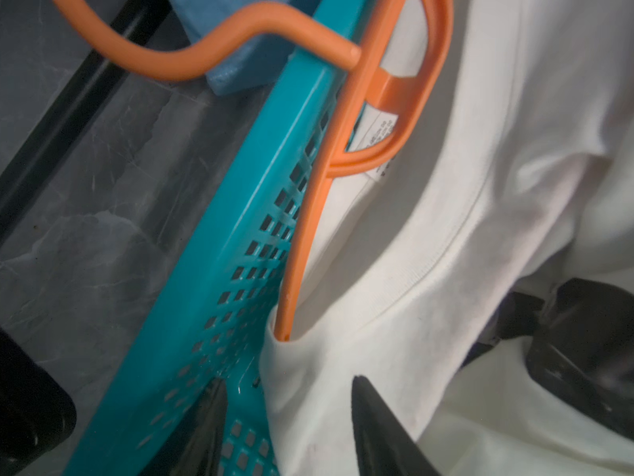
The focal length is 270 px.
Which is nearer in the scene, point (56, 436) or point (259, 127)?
point (259, 127)

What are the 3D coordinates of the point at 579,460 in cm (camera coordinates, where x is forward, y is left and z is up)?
(14.5, -12.9, -10.3)

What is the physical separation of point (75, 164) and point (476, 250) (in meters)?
0.27

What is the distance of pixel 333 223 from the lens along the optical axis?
0.370 feet

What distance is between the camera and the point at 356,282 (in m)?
0.11

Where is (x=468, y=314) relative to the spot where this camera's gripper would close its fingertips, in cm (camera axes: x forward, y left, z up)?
(4.4, -8.2, 1.6)

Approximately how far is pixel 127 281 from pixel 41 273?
0.226 feet

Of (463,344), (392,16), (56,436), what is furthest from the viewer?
(56,436)

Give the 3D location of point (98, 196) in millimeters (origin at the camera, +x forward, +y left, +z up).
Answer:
(181, 162, 28)

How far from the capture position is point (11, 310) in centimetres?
17.9

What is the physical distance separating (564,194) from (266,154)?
0.14 meters

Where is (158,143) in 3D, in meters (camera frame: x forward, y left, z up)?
(0.183, 0.115, 0.064)

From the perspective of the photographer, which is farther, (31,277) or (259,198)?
(31,277)

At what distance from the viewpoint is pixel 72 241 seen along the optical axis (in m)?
0.18

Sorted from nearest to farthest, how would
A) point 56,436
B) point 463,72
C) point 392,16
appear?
point 392,16
point 463,72
point 56,436

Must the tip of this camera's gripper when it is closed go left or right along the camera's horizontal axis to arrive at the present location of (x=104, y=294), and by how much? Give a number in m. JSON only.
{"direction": "left", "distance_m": 0.148}

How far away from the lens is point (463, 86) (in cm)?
11.2

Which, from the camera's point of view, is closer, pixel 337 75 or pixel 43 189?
pixel 337 75

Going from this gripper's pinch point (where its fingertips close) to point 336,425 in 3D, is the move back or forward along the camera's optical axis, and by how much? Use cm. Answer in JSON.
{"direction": "forward", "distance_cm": 2.5}

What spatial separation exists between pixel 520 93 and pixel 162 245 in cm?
21.9

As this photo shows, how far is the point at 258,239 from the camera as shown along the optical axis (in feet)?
0.31

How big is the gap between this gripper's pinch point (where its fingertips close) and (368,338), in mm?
44

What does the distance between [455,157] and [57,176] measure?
26.0 cm

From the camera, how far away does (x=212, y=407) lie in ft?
0.26

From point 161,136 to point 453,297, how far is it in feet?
0.68

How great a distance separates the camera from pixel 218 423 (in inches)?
3.44

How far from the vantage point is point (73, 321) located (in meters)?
0.18
